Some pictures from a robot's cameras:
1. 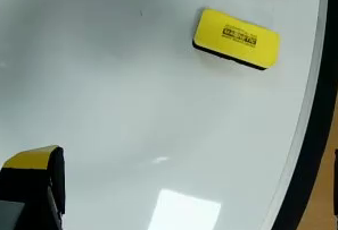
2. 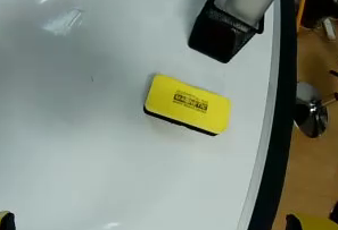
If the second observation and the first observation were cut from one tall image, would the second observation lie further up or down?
up
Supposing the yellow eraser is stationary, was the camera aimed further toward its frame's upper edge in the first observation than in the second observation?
no
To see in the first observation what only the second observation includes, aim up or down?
up
